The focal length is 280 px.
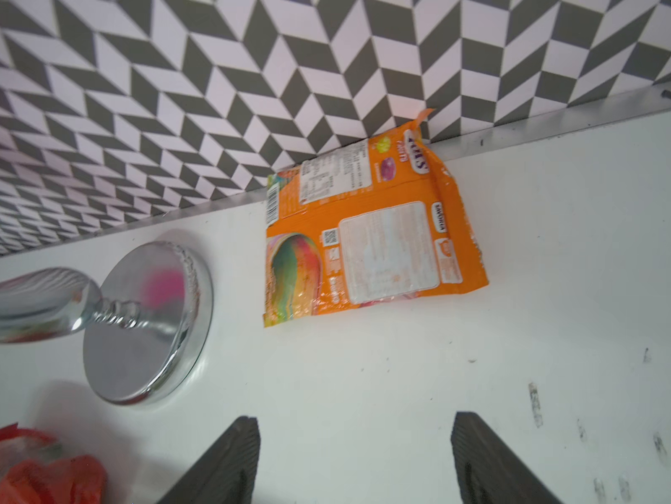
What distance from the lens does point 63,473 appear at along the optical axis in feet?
0.783

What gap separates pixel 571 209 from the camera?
19.7 centimetres

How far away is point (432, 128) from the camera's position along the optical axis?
0.245 m

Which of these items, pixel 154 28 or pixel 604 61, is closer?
pixel 154 28

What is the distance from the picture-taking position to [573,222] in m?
0.194

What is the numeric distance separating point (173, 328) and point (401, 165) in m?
0.243

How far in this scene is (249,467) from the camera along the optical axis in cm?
8.3

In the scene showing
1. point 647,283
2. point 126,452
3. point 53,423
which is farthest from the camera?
point 53,423

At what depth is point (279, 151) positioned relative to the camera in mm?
275

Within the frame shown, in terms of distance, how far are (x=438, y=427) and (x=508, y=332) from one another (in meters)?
0.074

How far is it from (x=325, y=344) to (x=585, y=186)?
213mm

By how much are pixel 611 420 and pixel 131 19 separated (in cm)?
35.3

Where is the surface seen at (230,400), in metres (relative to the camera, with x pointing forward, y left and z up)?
(0.233, 0.089, -0.117)

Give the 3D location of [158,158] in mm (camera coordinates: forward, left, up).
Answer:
(285, 181, 89)

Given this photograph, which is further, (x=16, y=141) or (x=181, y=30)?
(x=16, y=141)

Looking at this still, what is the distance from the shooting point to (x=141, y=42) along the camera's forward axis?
184mm

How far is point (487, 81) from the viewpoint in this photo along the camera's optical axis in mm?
211

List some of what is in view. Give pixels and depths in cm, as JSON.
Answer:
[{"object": "chrome stand", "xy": [149, 322], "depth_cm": 26.0}]
